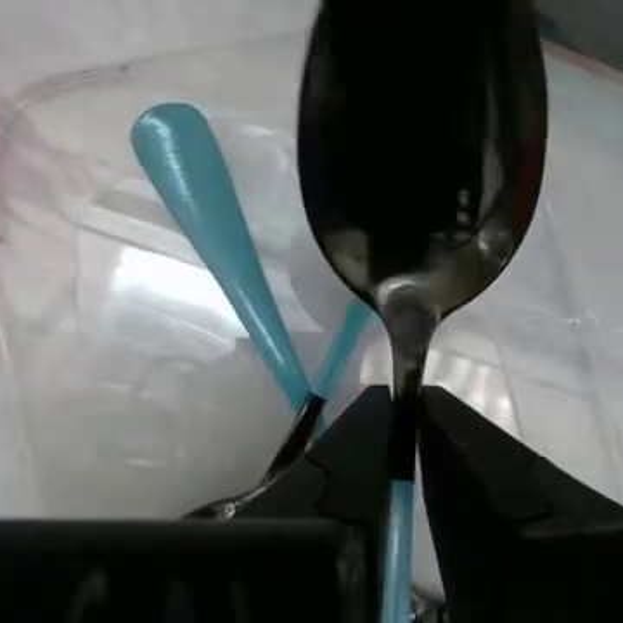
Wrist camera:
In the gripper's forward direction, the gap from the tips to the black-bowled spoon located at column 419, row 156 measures 1.6 cm.
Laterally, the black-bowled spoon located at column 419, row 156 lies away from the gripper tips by 0.2 cm right.
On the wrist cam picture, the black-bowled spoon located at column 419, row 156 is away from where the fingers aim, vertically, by 4.6 cm up.
